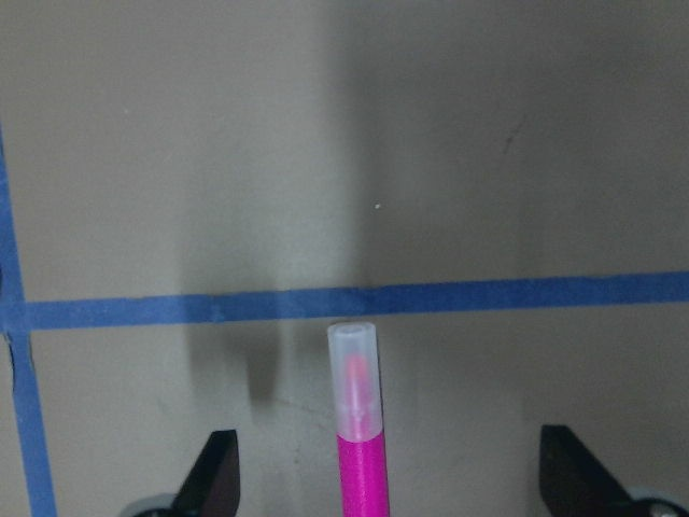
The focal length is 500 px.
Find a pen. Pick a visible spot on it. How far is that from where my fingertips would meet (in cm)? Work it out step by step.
Where the fingertips would meet: at (386, 439), depth ~ 16.0 cm
Pen: at (350, 339), depth ~ 16.2 cm
Forward = object depth - fingertip depth = 16.2 - 16.0 = 0.2 cm
Right of the fingertips ~ -1.1 cm
Down from the fingertips ~ -3.2 cm
Total distance = sqrt(forward**2 + right**2 + down**2) = sqrt(0.2**2 + (-1.1)**2 + (-3.2)**2) = 3.4 cm
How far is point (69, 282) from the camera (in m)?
0.17
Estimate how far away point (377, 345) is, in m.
0.17
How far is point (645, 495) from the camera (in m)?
0.17
